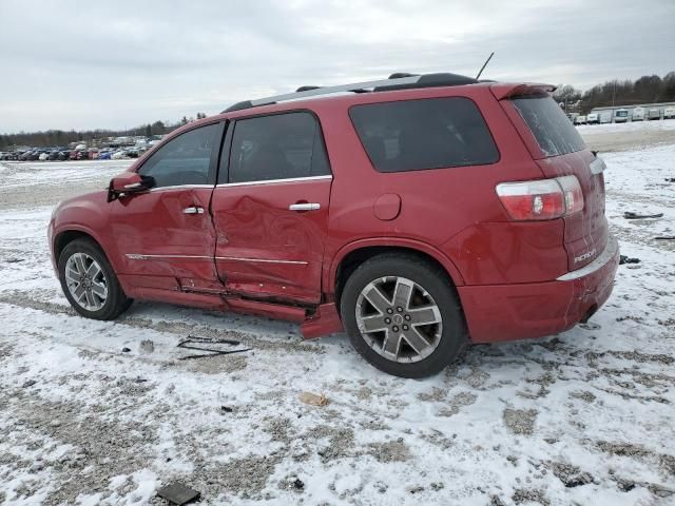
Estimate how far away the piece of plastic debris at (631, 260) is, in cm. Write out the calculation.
Edges: (619, 259), (640, 260)
True size ≈ 23.3 cm
Apparent size = √((640 − 619)² + (260 − 259)²) = 21 px
Focal length ≈ 520 px
Distance from the camera = focal length × true size / apparent size = 520 × 23.3 / 21 = 577.0 cm
